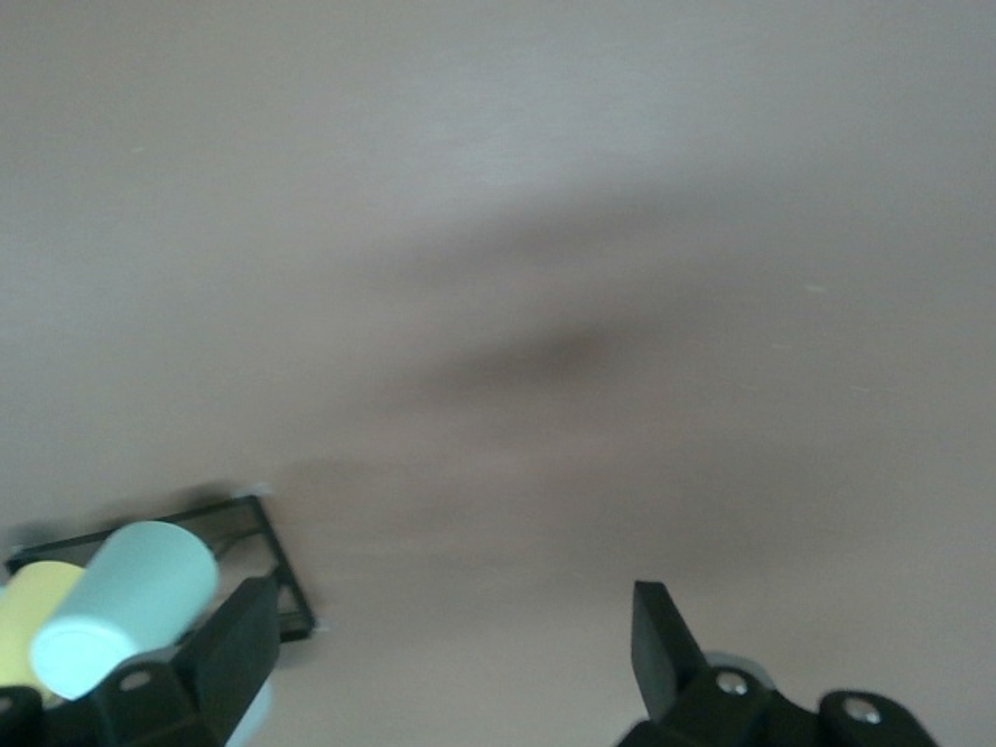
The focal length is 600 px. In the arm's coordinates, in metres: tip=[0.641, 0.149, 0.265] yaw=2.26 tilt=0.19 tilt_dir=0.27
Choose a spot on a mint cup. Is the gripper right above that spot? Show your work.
Mint cup: at (122, 603)
Going straight down, the gripper lands at: (512, 353)
Error right in the image ≈ -0.206 m
Error up in the image ≈ -0.106 m
Image right, in the arm's axes = (cos(yaw), sin(yaw)) = (cos(2.26), sin(2.26)) = (-0.636, 0.772)
Image up, in the arm's axes = (-sin(yaw), cos(yaw)) = (-0.772, -0.636)
Move = error right × image right + error up × image up = -0.206 × (-0.636, 0.772) + (-0.106) × (-0.772, -0.636) = (0.213, -0.092) m
New position = tip + move = (0.641, 0.149) + (0.213, -0.092) = (0.854, 0.057) m
Length of the move = √(0.213² + (-0.092)²) = 0.232 m
Lined up (within 0.02 m)? 0.232 ≥ 0.02, so no
